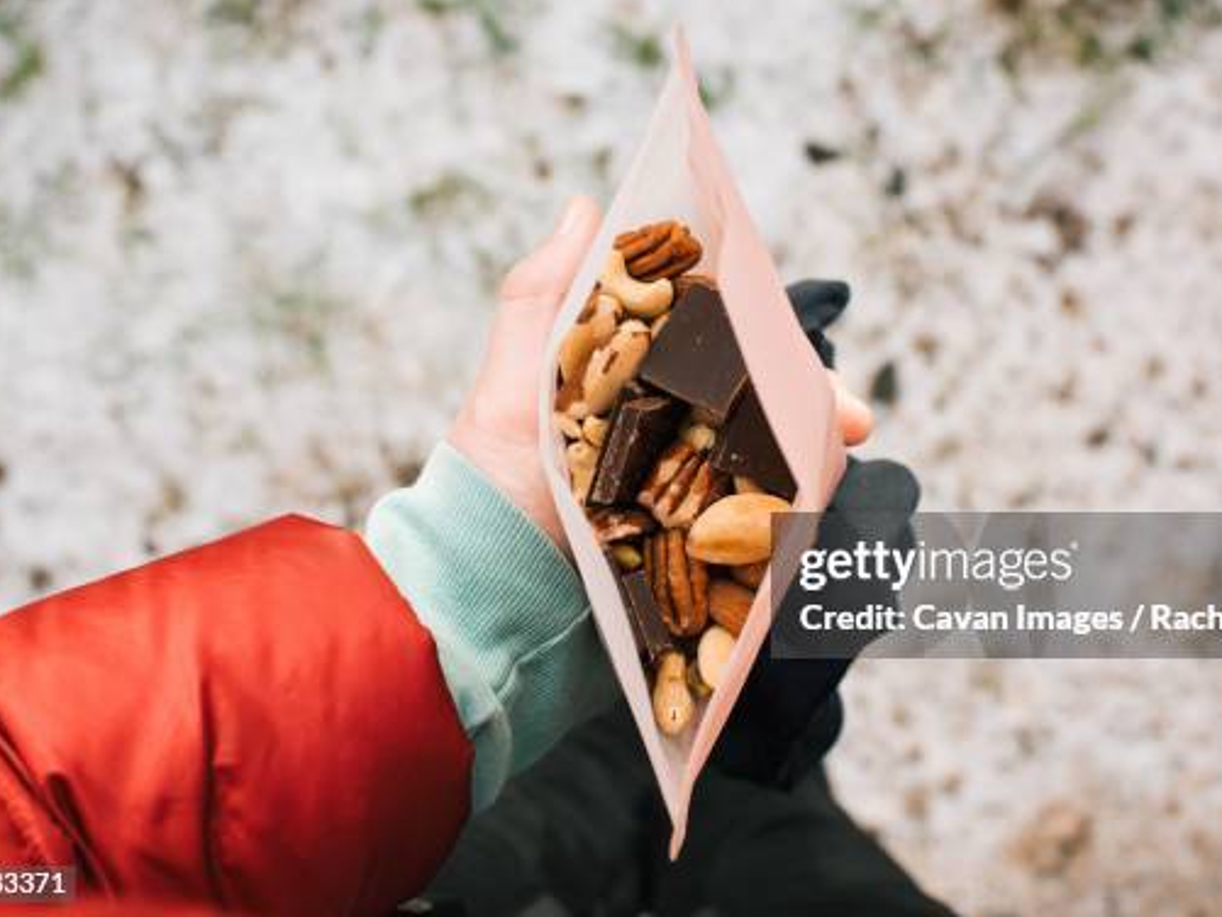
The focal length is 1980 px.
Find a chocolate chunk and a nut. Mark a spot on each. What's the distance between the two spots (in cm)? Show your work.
Chocolate chunk: pixel (698, 354), depth: about 42.0 cm
Nut: pixel (676, 584), depth: about 42.4 cm
Offset in the image plane: about 4.9 cm
Depth offset = 42.4 - 42.0 = 0.4 cm
Distance = sqrt(offset in the image plane^2 + depth offset^2) = sqrt(4.9^2 + 0.4^2) = 4.9 cm
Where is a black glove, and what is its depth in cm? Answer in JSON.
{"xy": [811, 686], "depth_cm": 47.9}
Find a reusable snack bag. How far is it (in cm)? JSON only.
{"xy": [774, 369], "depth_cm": 40.7}
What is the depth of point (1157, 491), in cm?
64.6
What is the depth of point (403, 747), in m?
0.43
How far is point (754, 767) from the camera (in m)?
0.50
